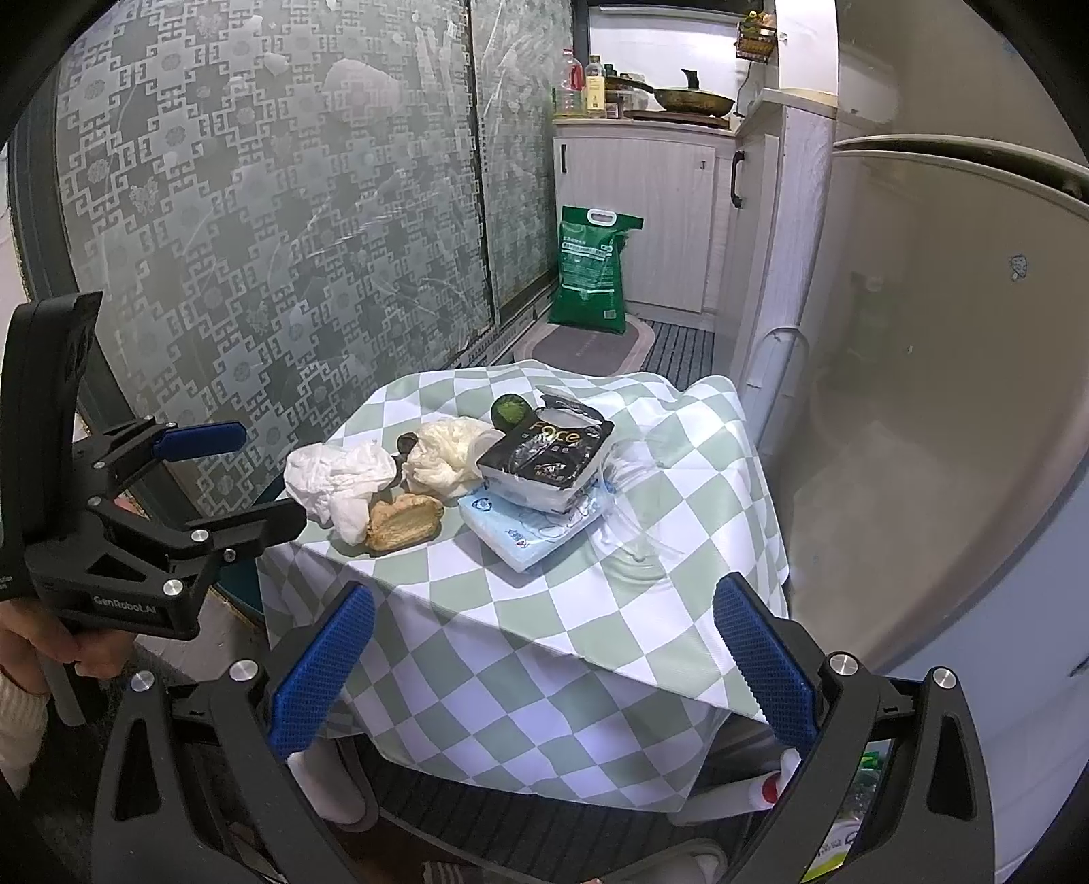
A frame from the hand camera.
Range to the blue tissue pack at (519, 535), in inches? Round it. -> 8 inches
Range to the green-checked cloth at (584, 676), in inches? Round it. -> 6 inches
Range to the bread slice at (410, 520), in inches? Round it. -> 9 inches
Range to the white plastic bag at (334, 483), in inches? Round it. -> 9 inches
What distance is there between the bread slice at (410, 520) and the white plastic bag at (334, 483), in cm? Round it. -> 6 centimetres
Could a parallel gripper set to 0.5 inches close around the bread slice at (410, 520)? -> No
